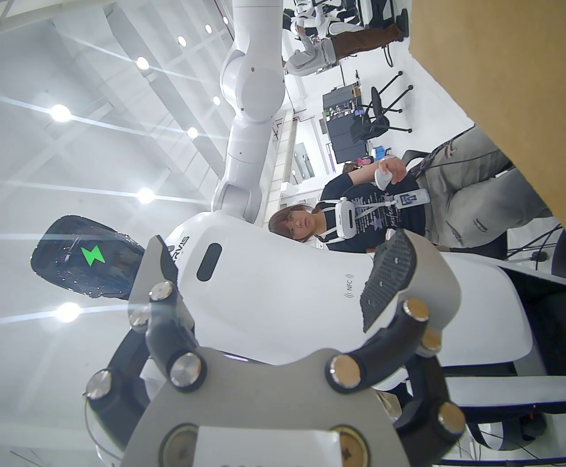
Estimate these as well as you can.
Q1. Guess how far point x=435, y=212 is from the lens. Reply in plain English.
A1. Point x=435, y=212 sits about 76 cm away.

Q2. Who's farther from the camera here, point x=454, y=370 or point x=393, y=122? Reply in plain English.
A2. The more distant is point x=393, y=122.

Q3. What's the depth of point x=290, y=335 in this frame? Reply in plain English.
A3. I'd say 30 cm.

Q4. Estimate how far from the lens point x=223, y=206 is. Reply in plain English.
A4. Point x=223, y=206 sits about 50 cm away.

